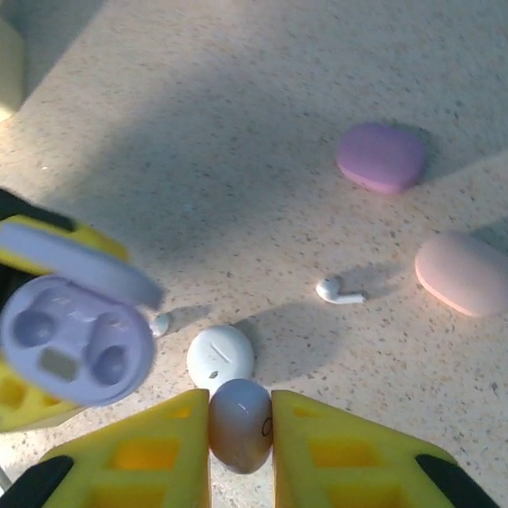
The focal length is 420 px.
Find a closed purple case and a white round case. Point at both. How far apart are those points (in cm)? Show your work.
Closed purple case: at (382, 158), depth ≈ 27.6 cm
White round case: at (220, 359), depth ≈ 28.9 cm
Difference across the image ≈ 17.5 cm
Depth difference = 28.9 − 27.6 = 1.3 cm
Total distance = √(difference across the image² + depth difference²) = √(17.5² + 1.3²) = 17.5 cm
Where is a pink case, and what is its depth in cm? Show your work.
Pixel: (469, 275)
Edges: (449, 305), (487, 243)
Size in pixels = √((487 − 449)² + (305 − 243)²) = 73 px
True size ≈ 4.3 cm
Depth = focal length × true size / size in pixels = 420 × 4.3 / 73 = 24.7 cm
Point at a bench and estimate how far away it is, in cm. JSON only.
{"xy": [245, 127], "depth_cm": 35.3}
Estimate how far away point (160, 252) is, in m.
0.35
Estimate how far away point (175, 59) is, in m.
0.40
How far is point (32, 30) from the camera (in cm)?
50.0
